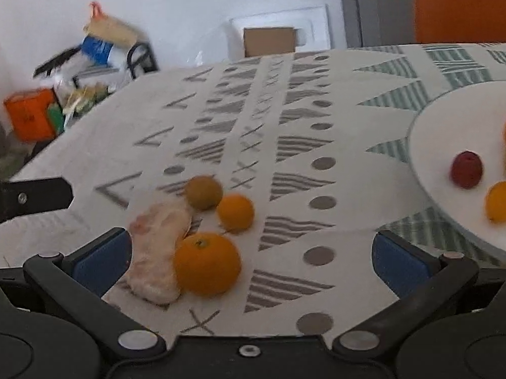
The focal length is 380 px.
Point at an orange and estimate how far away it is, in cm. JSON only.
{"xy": [206, 260], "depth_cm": 19.6}
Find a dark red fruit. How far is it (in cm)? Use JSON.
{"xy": [467, 166], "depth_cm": 21.9}
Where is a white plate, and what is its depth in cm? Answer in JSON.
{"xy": [467, 119], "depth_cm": 25.8}
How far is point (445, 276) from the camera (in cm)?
7.6
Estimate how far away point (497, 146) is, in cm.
24.5
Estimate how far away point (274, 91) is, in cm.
42.9
